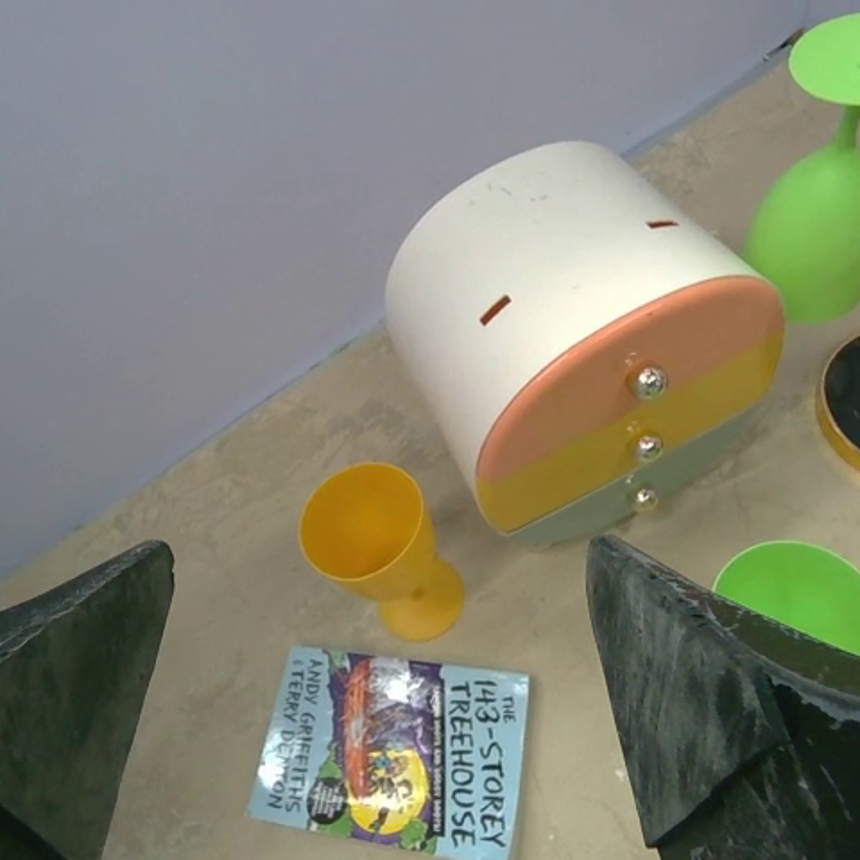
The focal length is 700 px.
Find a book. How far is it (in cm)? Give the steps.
Location: (389, 751)
Endpoints: (267, 737), (519, 770)
Apparent size = √((519 − 267)² + (770 − 737)²) = 254 px
True size ≈ 19.6 cm
Distance from the camera = focal length × true size / apparent size = 700 × 19.6 / 254 = 54.0 cm
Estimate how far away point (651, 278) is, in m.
0.389
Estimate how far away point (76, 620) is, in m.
0.104
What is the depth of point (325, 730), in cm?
53.5
